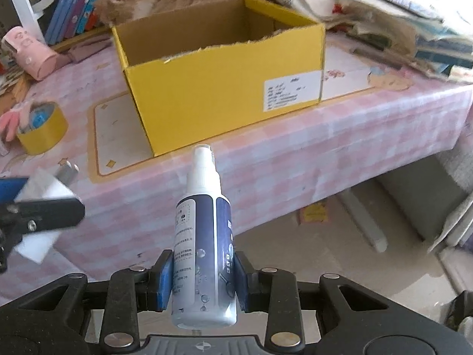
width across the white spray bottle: 0.027 metres
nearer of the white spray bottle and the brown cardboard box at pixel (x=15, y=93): the white spray bottle
